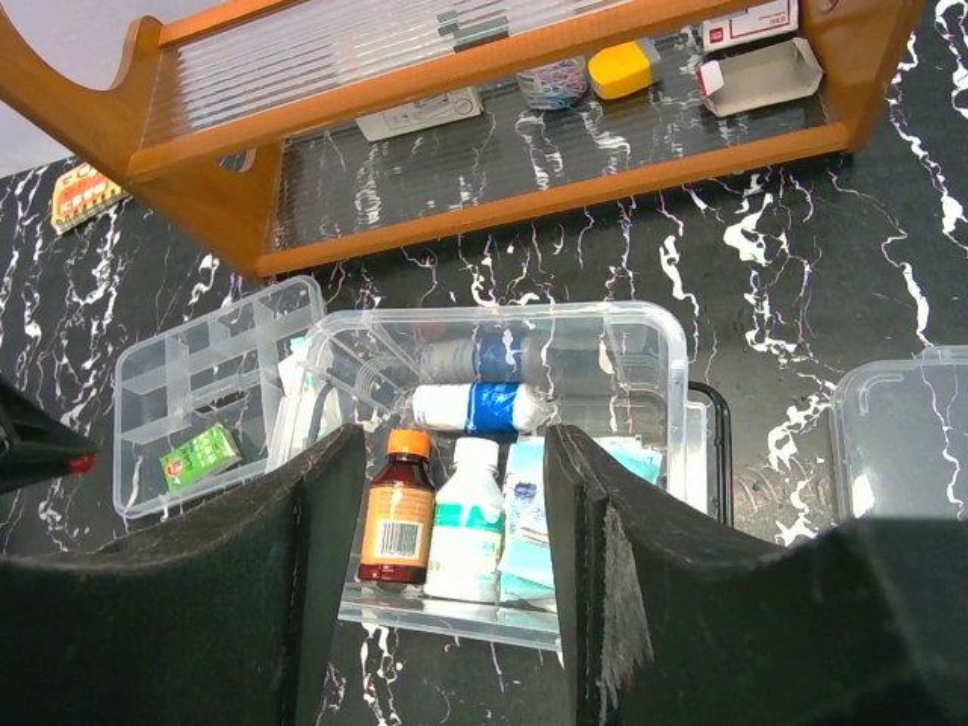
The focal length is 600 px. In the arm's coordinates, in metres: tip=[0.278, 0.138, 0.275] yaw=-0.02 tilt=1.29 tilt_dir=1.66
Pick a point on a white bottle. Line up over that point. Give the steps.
White bottle: at (469, 518)
Where the gripper would land: (602, 542)
Gap right in the picture ≈ -0.073 m
Gap up in the picture ≈ 0.013 m
Picture right, in the arm's axes = (cos(yaw), sin(yaw)) = (cos(-0.02), sin(-0.02)) = (1.000, -0.020)
Picture up, in the arm's axes = (-sin(yaw), cos(yaw)) = (0.020, 1.000)
Move = gap right · picture right + gap up · picture up = -0.073 · (1.000, -0.020) + 0.013 · (0.020, 1.000) = (-0.073, 0.014) m
New position = tip + move = (0.278, 0.138) + (-0.073, 0.014) = (0.205, 0.152) m
Distance to move = √((-0.073)² + 0.014²) = 0.074 m
Lined up before the move (within 0.02 m)? 0.074 ≥ 0.02, so no
